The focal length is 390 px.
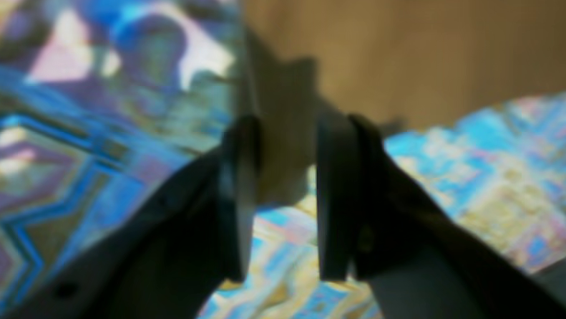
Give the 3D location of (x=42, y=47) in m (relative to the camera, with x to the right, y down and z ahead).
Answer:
(-0.064, -0.030, 0.106)

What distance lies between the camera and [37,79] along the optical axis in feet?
0.361

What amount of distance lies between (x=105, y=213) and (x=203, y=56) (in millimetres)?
65

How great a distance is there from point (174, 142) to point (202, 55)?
0.104ft

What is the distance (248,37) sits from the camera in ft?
0.412

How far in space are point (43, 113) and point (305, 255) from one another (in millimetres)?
129

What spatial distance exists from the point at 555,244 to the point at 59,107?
365mm

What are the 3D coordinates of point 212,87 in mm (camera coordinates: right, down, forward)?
(-23, -24, 132)

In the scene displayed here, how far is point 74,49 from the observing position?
109mm

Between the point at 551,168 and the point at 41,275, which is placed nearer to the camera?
the point at 41,275

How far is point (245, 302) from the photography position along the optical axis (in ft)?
0.643

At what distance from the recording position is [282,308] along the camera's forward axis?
210 millimetres

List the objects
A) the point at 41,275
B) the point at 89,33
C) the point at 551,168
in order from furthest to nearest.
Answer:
1. the point at 551,168
2. the point at 41,275
3. the point at 89,33

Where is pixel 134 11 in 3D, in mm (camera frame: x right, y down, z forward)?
(-41, -41, 110)

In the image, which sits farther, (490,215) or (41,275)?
(490,215)

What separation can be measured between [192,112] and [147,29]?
0.099 feet

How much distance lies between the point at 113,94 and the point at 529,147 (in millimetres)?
225

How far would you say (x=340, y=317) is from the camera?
236 mm

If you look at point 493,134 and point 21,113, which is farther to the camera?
point 493,134

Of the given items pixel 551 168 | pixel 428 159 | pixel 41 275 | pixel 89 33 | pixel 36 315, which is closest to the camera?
pixel 36 315

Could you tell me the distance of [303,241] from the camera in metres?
0.189

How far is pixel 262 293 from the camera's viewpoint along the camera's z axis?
0.647 ft

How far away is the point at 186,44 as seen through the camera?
12.1 cm
